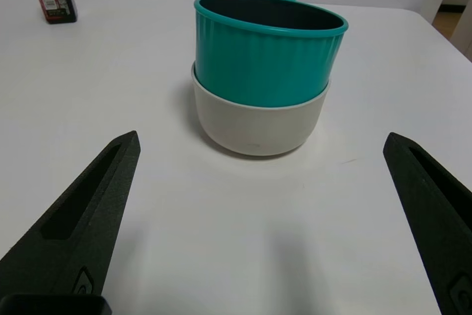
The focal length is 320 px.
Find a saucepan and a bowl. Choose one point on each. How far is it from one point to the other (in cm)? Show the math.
Saucepan: at (265, 61), depth ~ 20.0 cm
Bowl: at (255, 126), depth ~ 22.9 cm
Difference across the image ~ 3.7 cm
Depth difference = 22.9 - 20.0 = 2.9 cm
Distance = sqrt(difference across the image**2 + depth difference**2) = sqrt(3.7**2 + 2.9**2) = 4.7 cm
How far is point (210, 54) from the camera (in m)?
0.216
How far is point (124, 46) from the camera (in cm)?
42.0
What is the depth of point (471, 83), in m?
0.383
